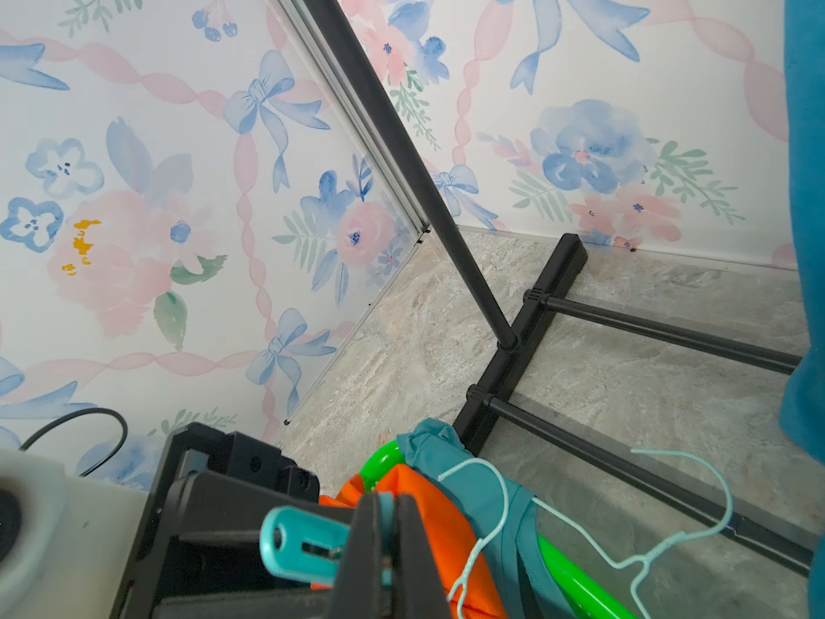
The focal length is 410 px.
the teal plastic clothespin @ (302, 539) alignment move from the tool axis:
Left 0.9 in; down 0.1 in
